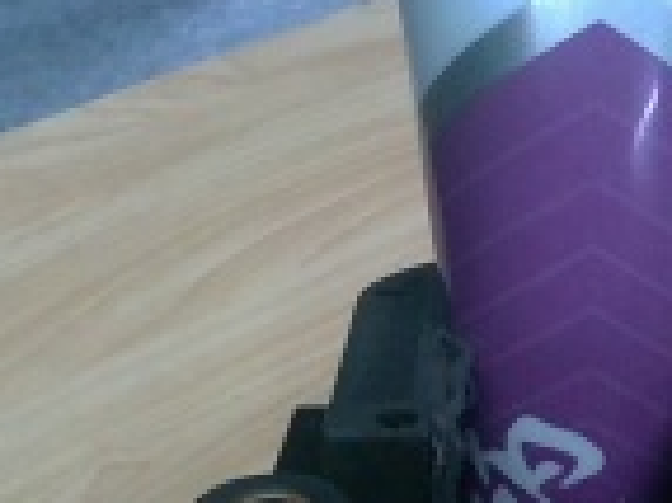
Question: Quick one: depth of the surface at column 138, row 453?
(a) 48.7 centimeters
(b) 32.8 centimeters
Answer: b

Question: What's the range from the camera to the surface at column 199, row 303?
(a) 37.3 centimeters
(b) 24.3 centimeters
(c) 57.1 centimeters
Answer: a

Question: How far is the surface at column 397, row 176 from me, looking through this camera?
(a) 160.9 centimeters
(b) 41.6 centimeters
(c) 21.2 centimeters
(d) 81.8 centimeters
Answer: b

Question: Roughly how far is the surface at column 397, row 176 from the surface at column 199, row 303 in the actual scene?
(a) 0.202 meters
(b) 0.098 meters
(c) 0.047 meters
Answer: b

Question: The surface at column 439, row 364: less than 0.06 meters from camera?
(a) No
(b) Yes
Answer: a

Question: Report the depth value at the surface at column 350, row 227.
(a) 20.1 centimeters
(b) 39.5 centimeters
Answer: b

